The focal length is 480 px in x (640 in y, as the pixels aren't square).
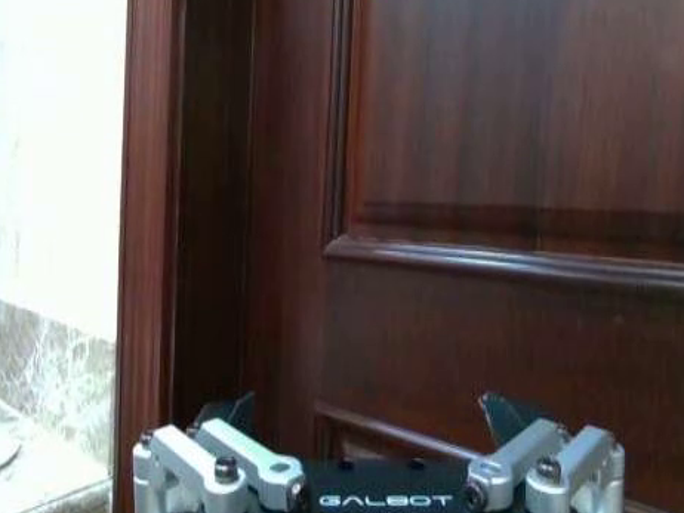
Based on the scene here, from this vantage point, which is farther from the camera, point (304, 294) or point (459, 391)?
point (304, 294)

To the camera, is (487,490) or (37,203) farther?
(37,203)

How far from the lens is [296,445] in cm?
55.5

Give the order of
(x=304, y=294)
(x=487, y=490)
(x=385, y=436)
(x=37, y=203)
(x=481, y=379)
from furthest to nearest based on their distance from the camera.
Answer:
(x=37, y=203) > (x=304, y=294) > (x=385, y=436) > (x=481, y=379) > (x=487, y=490)

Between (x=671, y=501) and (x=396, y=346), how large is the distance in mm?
242

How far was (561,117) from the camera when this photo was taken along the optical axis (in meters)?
0.403

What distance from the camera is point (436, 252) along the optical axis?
46.4 centimetres

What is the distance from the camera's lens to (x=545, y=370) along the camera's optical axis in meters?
0.410

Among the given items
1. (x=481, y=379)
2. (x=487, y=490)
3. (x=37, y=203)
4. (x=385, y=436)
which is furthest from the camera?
(x=37, y=203)

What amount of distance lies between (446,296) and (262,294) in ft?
0.754

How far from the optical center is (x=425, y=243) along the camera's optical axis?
1.549 ft

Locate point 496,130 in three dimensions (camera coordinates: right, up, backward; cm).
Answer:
(14.0, 8.6, -43.3)

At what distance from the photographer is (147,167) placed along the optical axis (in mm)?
517

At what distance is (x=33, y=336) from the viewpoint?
2.151 feet

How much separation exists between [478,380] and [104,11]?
557 mm

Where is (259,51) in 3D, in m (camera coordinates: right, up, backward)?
(-0.099, 0.189, -0.584)

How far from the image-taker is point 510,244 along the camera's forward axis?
0.426 m

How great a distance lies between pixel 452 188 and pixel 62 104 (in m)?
0.536

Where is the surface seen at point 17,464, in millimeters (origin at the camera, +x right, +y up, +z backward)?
(-374, -180, -557)

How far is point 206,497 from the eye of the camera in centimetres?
12.6

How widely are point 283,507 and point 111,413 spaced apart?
0.502 meters

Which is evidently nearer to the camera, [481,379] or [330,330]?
[481,379]

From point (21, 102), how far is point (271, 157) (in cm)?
43.2
